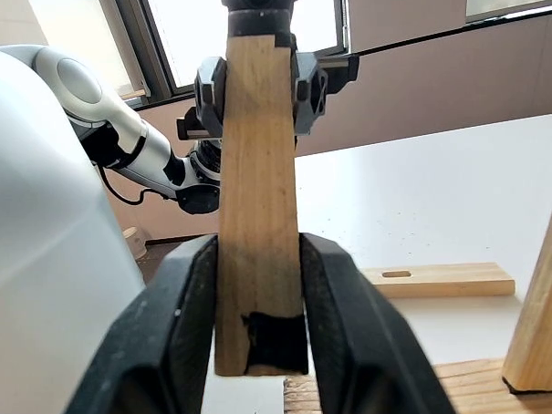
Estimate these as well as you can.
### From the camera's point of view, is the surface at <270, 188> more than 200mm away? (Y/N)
N

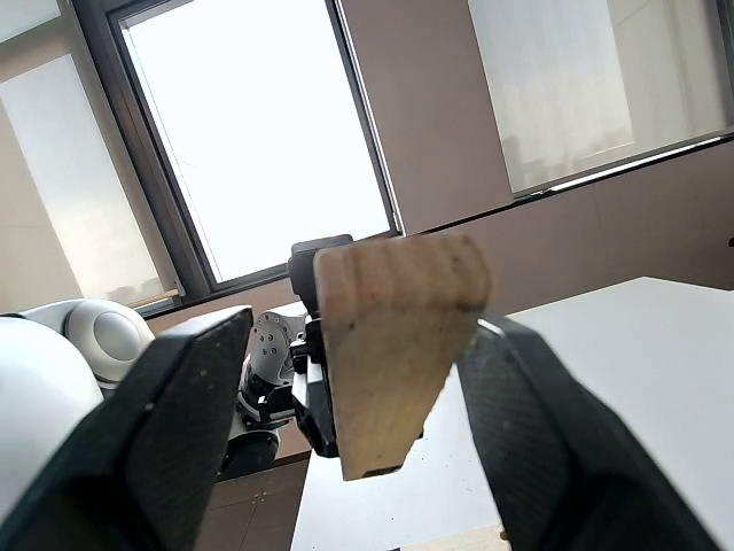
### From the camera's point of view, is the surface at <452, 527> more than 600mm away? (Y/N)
N

